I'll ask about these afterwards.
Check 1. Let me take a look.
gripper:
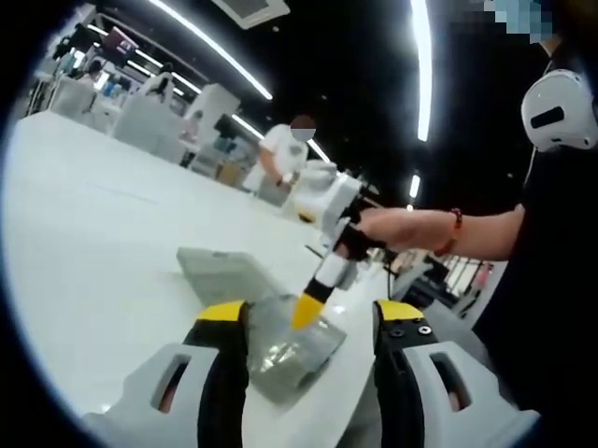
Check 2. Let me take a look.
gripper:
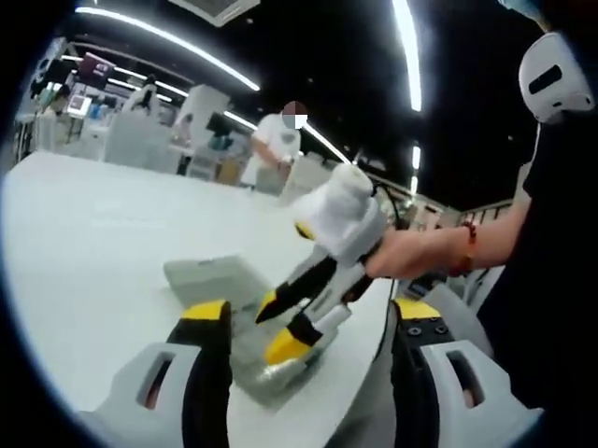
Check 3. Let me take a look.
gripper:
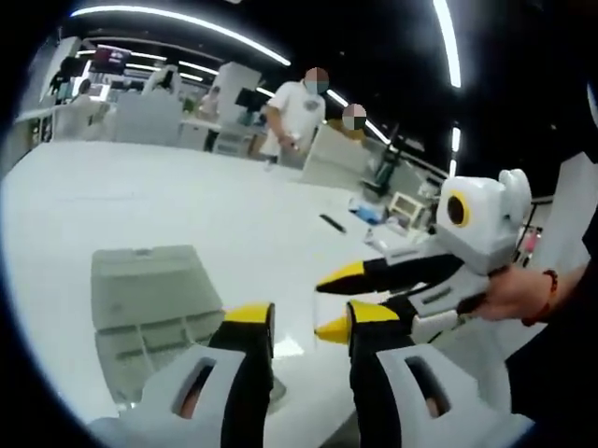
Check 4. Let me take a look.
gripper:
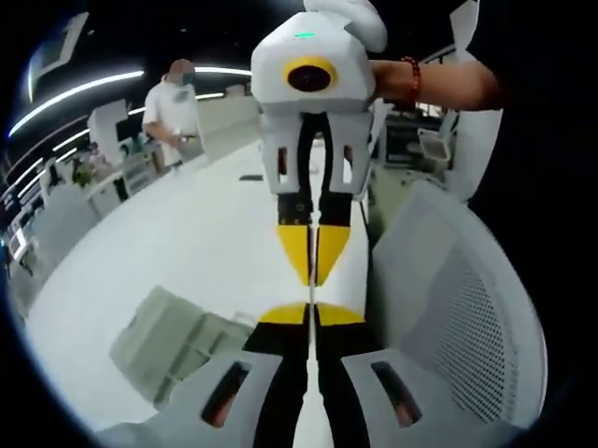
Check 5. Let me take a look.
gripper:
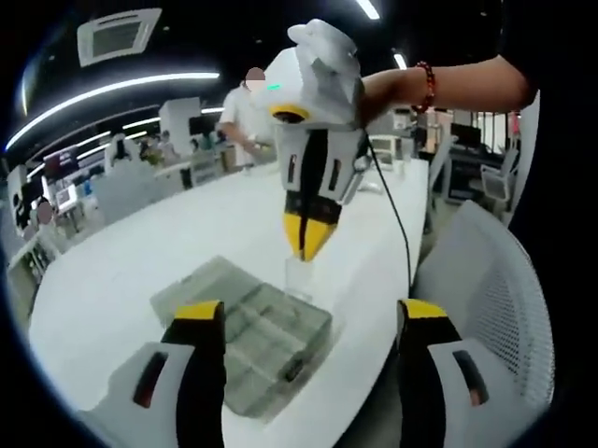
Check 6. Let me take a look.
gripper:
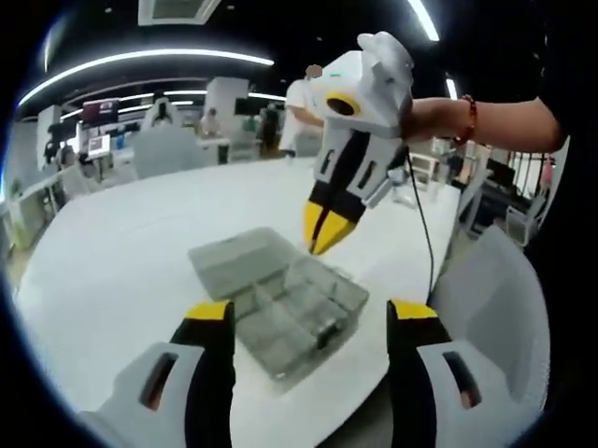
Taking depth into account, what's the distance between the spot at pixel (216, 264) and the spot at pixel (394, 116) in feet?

1.0 feet

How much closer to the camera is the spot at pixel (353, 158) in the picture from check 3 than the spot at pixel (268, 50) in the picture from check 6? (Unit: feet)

5.3 feet

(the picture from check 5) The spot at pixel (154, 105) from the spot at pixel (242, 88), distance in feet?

13.2 feet

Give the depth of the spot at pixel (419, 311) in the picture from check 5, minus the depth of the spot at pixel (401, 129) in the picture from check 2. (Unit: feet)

-11.0 feet

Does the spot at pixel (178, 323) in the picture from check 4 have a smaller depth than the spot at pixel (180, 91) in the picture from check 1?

yep

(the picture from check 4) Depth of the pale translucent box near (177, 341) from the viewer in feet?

0.6 feet

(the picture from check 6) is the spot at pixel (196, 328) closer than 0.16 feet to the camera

nope

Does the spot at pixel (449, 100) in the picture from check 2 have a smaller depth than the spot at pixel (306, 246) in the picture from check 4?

nope

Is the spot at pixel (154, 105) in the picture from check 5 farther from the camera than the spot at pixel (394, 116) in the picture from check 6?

yep

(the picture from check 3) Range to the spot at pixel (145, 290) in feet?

0.5 feet

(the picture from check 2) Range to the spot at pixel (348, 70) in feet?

8.2 feet

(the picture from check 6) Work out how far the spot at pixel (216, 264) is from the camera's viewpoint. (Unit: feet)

0.9 feet

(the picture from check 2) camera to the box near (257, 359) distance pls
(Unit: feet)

0.7 feet

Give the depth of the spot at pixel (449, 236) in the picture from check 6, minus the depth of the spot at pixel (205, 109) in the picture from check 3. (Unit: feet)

-8.0 feet

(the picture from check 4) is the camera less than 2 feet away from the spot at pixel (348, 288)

yep

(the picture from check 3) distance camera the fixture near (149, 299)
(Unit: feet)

0.5 feet

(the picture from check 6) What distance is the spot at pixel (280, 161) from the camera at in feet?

4.3 feet

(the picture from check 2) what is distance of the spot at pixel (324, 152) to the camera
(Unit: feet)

16.8 feet

